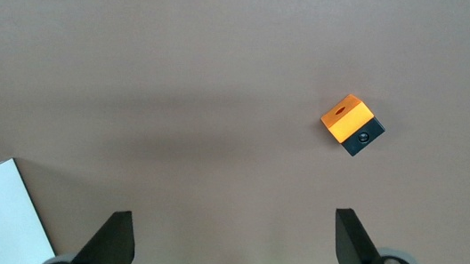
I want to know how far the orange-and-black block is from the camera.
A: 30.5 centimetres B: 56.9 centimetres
B

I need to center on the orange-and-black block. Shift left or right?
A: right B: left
A

